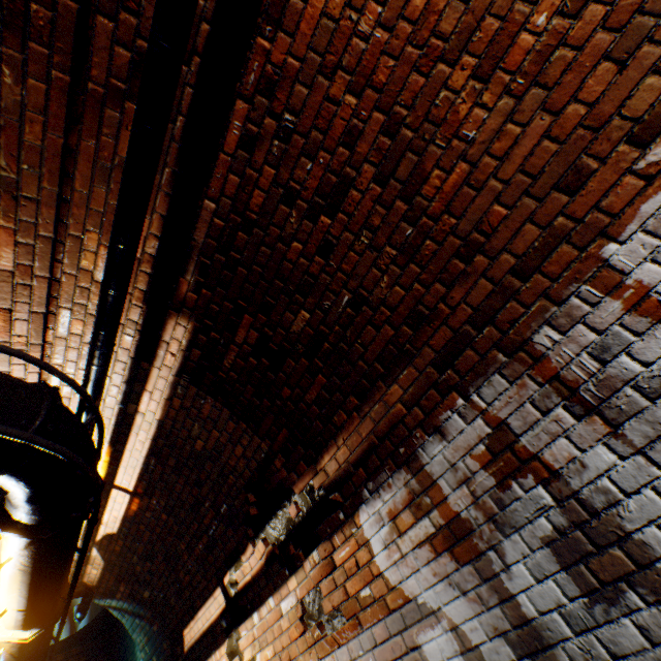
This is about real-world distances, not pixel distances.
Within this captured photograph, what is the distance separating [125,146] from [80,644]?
450 inches

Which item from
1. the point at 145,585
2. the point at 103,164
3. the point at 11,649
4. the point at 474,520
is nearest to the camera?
the point at 474,520

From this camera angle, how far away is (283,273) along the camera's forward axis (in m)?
2.32

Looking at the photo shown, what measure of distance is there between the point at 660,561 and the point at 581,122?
67.3 inches

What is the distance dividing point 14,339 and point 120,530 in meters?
3.10

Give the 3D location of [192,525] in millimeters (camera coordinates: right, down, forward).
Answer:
(-1544, 2180, 3701)

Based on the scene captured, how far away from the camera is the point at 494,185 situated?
162 cm

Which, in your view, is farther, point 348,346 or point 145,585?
point 145,585

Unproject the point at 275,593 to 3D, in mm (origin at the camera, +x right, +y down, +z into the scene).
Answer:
(-480, 2283, 2871)

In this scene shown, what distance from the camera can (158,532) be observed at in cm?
404

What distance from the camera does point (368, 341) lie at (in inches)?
84.6

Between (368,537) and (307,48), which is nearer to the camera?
(307,48)

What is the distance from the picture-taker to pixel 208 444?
10.5 feet

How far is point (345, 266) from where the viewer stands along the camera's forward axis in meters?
2.13

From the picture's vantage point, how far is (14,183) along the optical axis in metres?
1.90

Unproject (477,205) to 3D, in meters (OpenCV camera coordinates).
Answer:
(0.75, -0.64, 1.68)

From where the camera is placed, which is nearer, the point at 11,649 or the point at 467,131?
the point at 467,131

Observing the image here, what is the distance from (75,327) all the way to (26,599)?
7.51 ft

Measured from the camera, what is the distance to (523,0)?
1454mm

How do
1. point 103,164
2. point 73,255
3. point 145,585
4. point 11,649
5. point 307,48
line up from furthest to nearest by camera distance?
point 145,585 → point 11,649 → point 73,255 → point 103,164 → point 307,48

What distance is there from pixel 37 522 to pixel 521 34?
3795 millimetres

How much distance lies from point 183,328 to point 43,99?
5.17 ft

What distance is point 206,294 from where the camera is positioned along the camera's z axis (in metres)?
2.54
